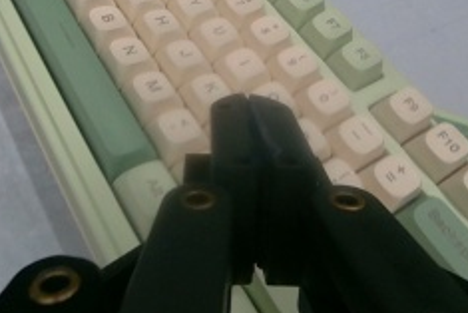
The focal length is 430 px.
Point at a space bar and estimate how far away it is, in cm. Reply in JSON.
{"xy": [118, 140], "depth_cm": 14.1}
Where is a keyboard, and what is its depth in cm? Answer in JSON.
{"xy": [150, 12], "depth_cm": 17.7}
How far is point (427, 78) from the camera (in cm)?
23.9
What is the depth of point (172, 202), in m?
0.072
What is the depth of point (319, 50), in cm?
18.4
